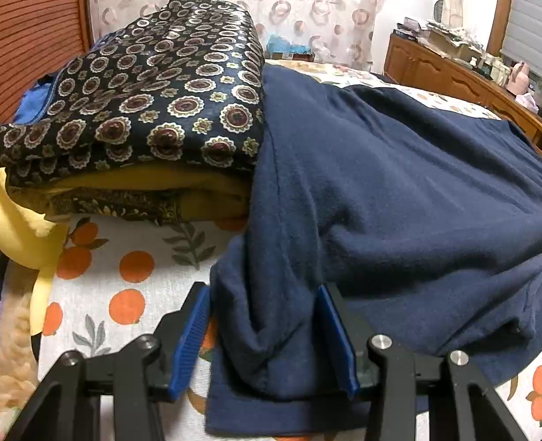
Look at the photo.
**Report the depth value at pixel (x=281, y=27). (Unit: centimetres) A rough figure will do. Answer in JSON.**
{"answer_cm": 167}

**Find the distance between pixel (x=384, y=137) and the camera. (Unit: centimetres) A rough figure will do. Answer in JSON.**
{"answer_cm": 21}

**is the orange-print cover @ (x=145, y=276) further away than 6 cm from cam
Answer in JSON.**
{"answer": true}

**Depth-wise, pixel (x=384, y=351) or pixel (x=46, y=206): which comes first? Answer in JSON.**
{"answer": "pixel (x=384, y=351)"}

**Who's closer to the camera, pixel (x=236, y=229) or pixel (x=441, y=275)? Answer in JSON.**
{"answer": "pixel (x=441, y=275)"}

